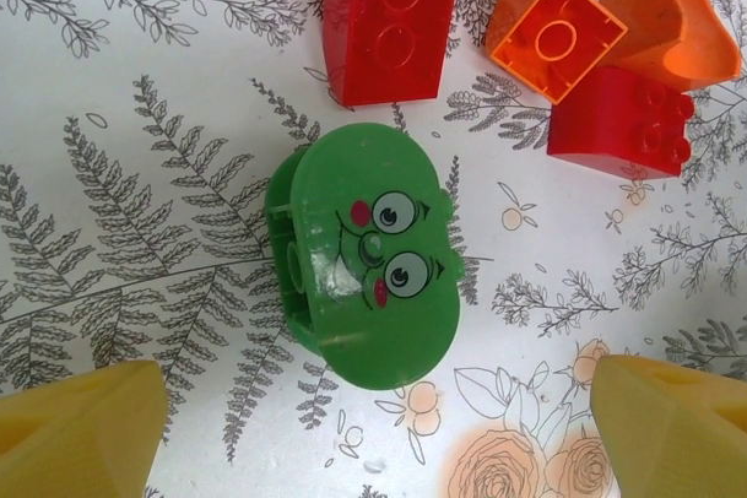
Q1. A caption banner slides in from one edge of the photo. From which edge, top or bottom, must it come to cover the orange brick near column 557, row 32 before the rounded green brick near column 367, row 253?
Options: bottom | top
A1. top

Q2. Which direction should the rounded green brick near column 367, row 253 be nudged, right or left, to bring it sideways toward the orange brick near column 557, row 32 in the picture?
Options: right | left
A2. right

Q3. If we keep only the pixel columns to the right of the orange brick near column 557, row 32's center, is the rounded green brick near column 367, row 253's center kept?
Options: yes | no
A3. no

